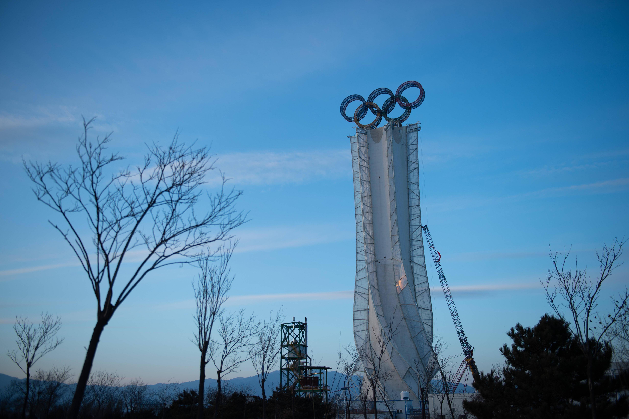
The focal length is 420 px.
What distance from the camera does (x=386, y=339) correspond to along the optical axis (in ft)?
145

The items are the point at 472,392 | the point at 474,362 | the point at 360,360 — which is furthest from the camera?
the point at 474,362

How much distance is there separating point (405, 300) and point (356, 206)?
12.4 meters

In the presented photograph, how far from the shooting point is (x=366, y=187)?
5147cm

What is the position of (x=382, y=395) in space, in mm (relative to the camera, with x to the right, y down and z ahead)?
(6833, 18652, 42438)

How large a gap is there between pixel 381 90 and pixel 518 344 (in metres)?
41.7

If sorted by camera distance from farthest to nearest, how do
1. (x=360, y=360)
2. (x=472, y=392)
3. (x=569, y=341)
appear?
(x=472, y=392) > (x=360, y=360) > (x=569, y=341)

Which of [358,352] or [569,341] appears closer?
[569,341]

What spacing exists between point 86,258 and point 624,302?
17.6 metres

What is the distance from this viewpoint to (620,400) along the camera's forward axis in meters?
16.9

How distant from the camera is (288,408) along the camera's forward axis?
37375 millimetres

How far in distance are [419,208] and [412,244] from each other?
4424 millimetres

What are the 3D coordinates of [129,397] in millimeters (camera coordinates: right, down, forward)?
(-26179, 26612, 59688)

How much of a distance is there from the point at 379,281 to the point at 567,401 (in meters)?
30.4

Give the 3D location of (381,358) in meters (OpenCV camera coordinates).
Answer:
(5.82, 12.98, 36.94)

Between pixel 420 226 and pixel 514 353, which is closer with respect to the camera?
pixel 514 353

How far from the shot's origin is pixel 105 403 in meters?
51.6

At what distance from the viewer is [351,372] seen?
35.9 metres

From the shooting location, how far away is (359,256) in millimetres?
49969

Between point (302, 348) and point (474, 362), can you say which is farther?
point (474, 362)

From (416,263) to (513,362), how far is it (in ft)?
88.7

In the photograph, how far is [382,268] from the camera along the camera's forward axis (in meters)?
49.4

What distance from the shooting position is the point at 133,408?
4559 centimetres
